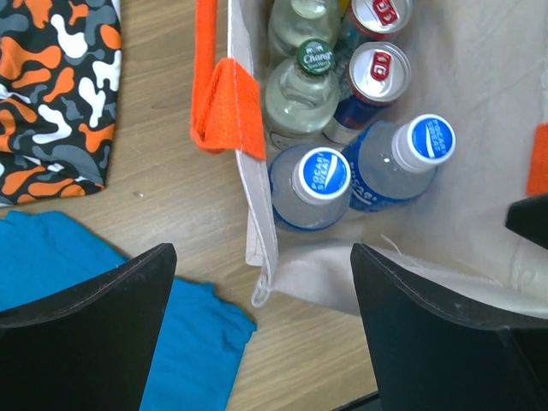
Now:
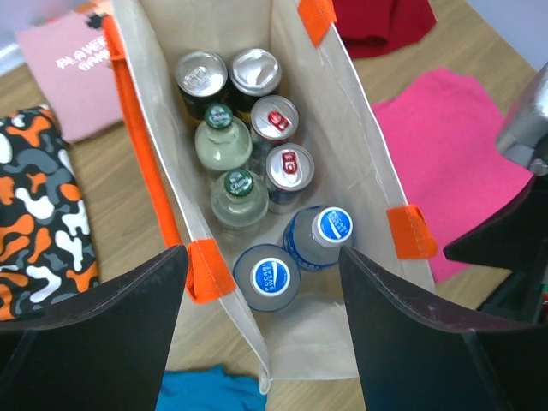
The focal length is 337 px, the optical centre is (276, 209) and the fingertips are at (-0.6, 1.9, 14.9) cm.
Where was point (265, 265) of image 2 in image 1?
[322, 155]
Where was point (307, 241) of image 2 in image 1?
[376, 161]
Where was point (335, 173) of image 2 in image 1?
[441, 96]
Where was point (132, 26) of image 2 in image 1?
out of view
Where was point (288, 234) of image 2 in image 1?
[353, 146]
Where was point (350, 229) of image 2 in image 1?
[450, 151]
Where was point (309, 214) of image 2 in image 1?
[390, 127]
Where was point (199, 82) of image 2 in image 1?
out of view
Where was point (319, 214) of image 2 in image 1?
[414, 120]
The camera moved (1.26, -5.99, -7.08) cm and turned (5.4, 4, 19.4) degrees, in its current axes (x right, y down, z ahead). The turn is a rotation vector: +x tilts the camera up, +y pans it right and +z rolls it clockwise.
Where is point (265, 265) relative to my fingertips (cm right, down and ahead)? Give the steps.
In image 1: (322, 155)
Lens distortion: small
Corrected for the turn = (322, 155) rotated by (-5.4, -4, -19.4) degrees = (283, 179)
Shift in y = 179 - 265 = -86 px
Pixels from centre = 179 - 209 = -30 px
Depth = (focal length * move down - pixels from centre * move ahead) / shift = (337 * (-5.99) - (-30) * (-7.08)) / (-86) = (-2018.63 - 212.4) / (-86) = -2231.03 / (-86) = 25.9 cm
Right of the camera = (x - centre x) * depth / focal length = (265 - 276) * 25.9 / 337 = -0.8 cm
Down from the camera = (y - centre y) * depth / focal length = (265 - 209) * 25.9 / 337 = 4.3 cm
Offset = (right, down, depth) - fingertips = (-0.8, 4.3, 25.9) - (-0.6, 1.9, 14.9) = (-0.2, 2.4, 11.0) cm
Would closing now pinch that exact spot? no
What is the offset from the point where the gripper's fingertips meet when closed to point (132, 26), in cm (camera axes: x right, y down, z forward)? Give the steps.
In image 1: out of view, so can't triangulate
Depth: about 25.6 cm
Right of the camera: about -11.1 cm
Down from the camera: about -14.2 cm
Offset = (right, down, depth) - fingertips = (-11.1, -14.2, 25.6) - (-0.6, 1.9, 14.9) = (-10.5, -16.1, 10.7) cm
Would closing now pinch that exact spot? no
